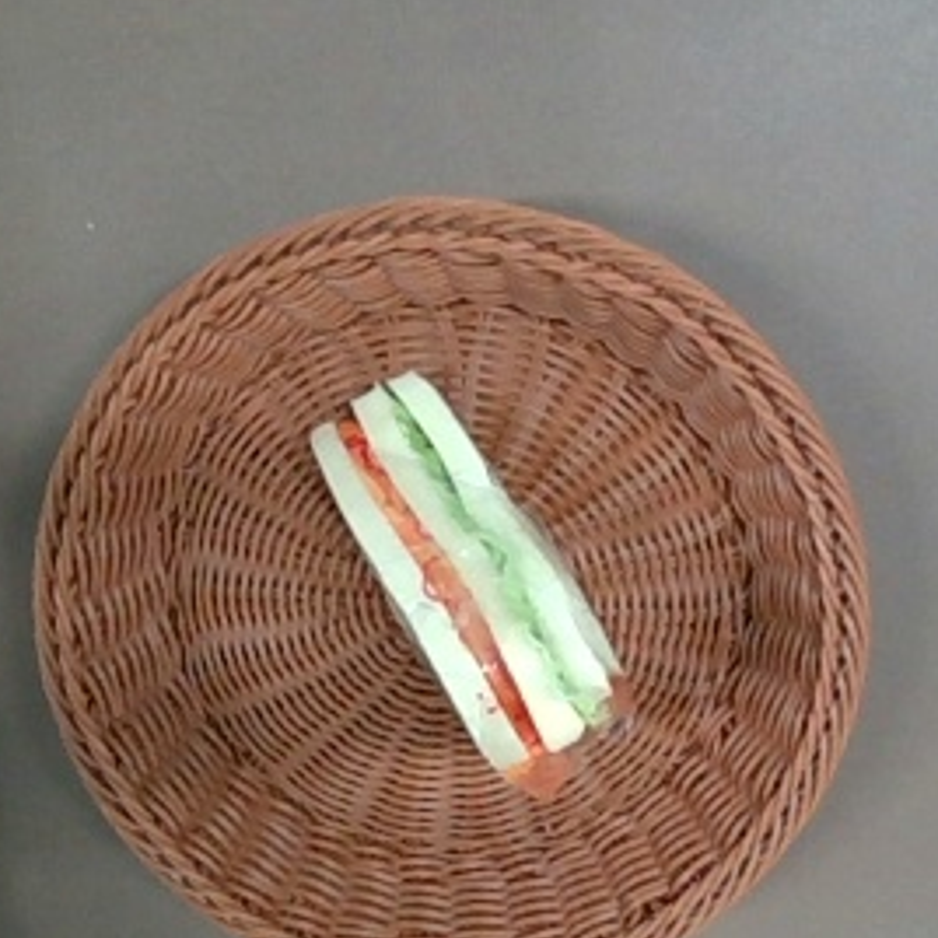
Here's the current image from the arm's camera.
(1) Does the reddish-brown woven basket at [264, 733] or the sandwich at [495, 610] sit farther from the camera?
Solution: the reddish-brown woven basket
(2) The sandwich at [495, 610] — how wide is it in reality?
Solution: approx. 5 cm
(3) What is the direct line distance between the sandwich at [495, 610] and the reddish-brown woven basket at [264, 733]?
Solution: approx. 15 cm
